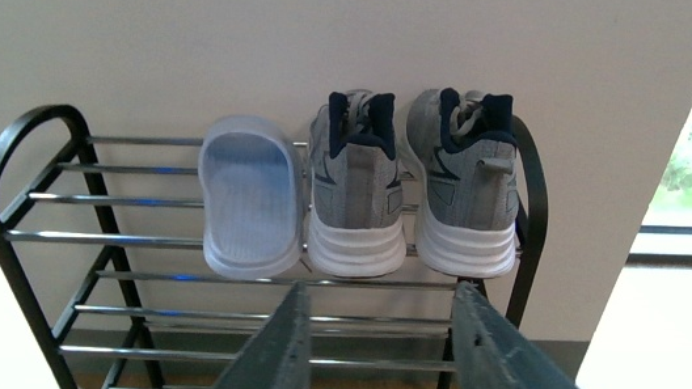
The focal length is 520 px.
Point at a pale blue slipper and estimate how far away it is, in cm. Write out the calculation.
Pixel: (250, 194)
Edge pixels: (204, 200), (302, 193)
Apparent span = sqrt((302 - 204)^2 + (200 - 193)^2) = 98 px
True span: about 8.7 cm
Depth = focal length * true span / apparent span = 520 * 8.7 / 98 = 46.2 cm
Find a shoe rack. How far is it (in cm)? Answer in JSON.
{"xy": [38, 197], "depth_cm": 50.2}
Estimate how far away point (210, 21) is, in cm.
54.1
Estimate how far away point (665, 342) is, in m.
1.026
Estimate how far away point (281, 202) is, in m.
0.470
